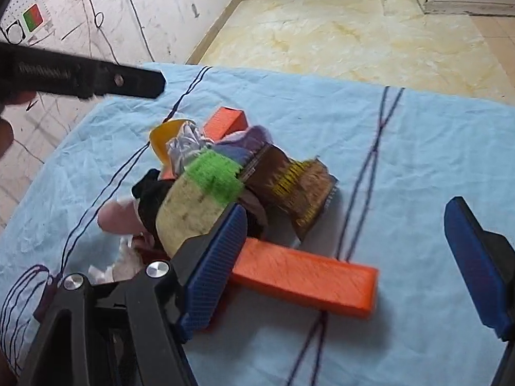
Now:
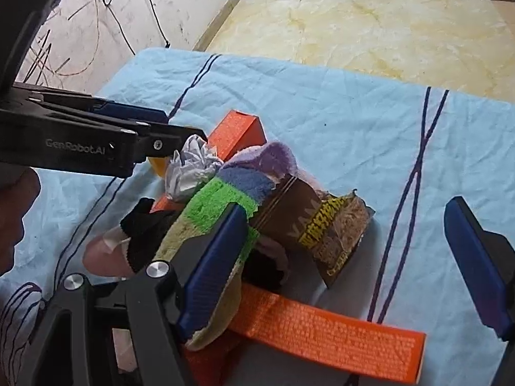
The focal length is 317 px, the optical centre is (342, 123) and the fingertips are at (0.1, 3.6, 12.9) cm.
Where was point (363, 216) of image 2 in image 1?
[326, 179]
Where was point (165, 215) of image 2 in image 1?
[169, 181]
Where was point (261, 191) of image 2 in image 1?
[244, 159]
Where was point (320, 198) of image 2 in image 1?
[290, 160]
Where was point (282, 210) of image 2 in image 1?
[260, 168]
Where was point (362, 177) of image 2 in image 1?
[329, 157]
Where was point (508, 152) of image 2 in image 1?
[455, 133]
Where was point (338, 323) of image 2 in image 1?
[305, 260]
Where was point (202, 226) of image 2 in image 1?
[198, 181]
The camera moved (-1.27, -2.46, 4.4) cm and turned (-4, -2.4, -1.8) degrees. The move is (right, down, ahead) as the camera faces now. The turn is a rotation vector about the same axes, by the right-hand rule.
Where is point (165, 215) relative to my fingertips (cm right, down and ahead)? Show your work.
In image 1: (169, 181)
Lens distortion: too large to triangulate
Estimated depth ≈ 12.1 cm
Right of the camera ≈ -7.9 cm
Down from the camera ≈ 4.1 cm
From the fingertips = (right, down, depth) - fingertips = (-7.9, 4.1, 12.1) - (0.1, 3.6, 12.9) = (-8.0, 0.5, -0.8) cm
Between the fingers? no
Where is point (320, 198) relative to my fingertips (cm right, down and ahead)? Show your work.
In image 1: (290, 160)
Lens distortion: small
Without the rotation = (290, 160) rotated by (4, 2.4, 1.8) degrees = (303, 136)
Shift in y = 136 - 198 = -62 px
Pixels from centre = 136 - 123 = 13 px
Depth = (focal length × move down - pixels from centre × move ahead) / shift = (317 × (-2.46) - 13 × 4.4) / (-62) = (-779.82 - 57.2) / (-62) = -837.02 / (-62) = 13.5 cm
Right of the camera = (x - centre x) × depth / focal length = (320 - 342) × 13.5 / 317 = -0.9 cm
Down from the camera = (y - centre y) × depth / focal length = (198 - 123) × 13.5 / 317 = 3.2 cm
From the fingertips = (right, down, depth) - fingertips = (-0.9, 3.2, 13.5) - (0.1, 3.6, 12.9) = (-1.0, -0.4, 0.6) cm
Between the fingers? maybe
